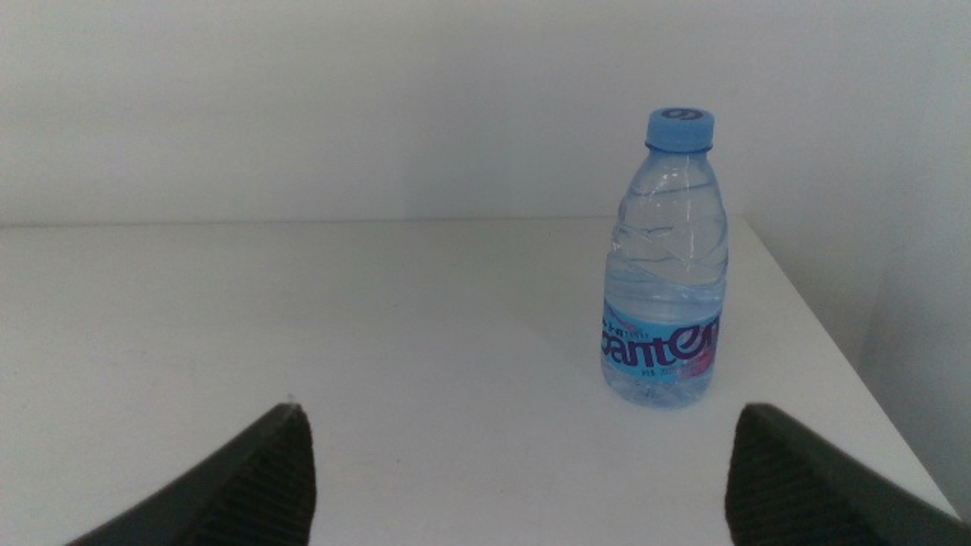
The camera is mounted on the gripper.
To center on the blue cap, the arm must translate right.
The side offset from the fingertips to the bottle works out to 90 mm to the right.
Along the gripper's pointing direction, the bottle lies ahead of the fingertips by 244 mm.
The forward distance from the fingertips along the gripper's axis to the blue cap is 242 mm.
In image space, the end effector points at the blue cap after moving up.
